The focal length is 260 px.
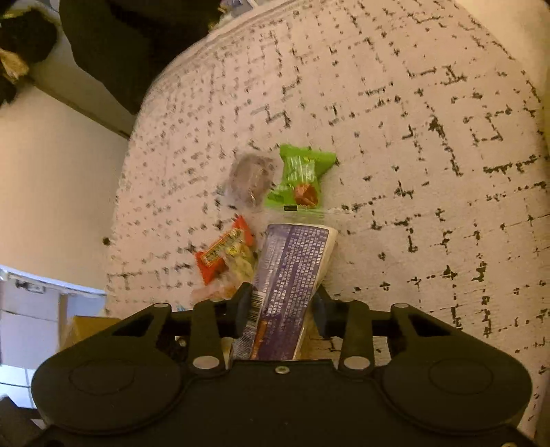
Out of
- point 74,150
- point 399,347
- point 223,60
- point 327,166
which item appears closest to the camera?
point 399,347

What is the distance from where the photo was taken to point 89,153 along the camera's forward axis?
42.27 inches

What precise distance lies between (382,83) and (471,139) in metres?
0.091

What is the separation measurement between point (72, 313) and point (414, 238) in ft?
7.549

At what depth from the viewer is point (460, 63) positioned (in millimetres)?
143

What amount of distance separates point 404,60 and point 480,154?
0.113m

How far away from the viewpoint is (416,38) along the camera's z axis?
170 millimetres

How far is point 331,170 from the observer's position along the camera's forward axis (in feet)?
0.633

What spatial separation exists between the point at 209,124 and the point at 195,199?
4.06 inches

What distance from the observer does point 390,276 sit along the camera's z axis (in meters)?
0.147

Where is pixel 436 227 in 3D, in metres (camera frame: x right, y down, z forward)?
(0.094, 0.001, 0.137)

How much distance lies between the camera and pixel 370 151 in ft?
0.579

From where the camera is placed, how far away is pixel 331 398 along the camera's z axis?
0.147ft

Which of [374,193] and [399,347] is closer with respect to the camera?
[399,347]

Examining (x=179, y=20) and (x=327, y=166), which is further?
(x=179, y=20)

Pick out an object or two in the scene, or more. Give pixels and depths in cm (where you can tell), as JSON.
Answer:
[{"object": "green packet", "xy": [303, 179], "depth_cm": 18.3}, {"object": "purple-and-white packet", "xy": [292, 275], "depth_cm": 12.7}, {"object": "red packet", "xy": [223, 250], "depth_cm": 20.8}, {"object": "clear wrapped snack", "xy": [249, 181]}]

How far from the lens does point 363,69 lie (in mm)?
197

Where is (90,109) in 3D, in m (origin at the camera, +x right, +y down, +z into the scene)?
(-1.068, -0.651, 1.026)
